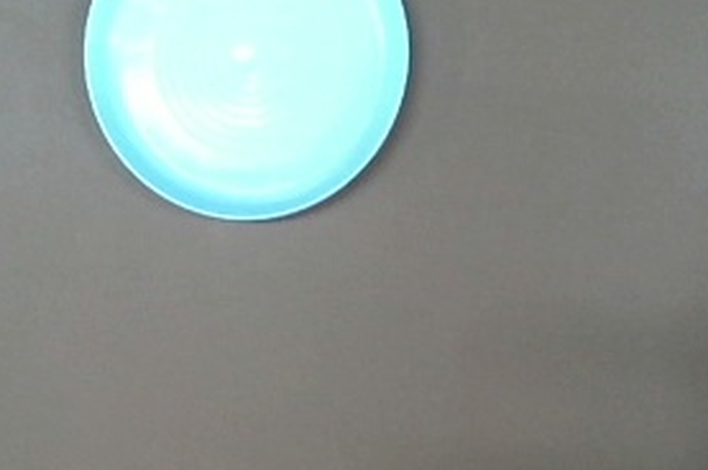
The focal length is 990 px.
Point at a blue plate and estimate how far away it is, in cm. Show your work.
Location: (249, 31)
Edges: (85, 52), (407, 52)
Apparent size = 407 - 85 = 322 px
Actual size ≈ 18.4 cm
Depth = focal length * actual size / apparent size = 990 * 18.4 / 322 = 56.6 cm
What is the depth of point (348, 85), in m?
0.57
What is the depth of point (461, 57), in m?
0.57
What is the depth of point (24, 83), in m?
0.59
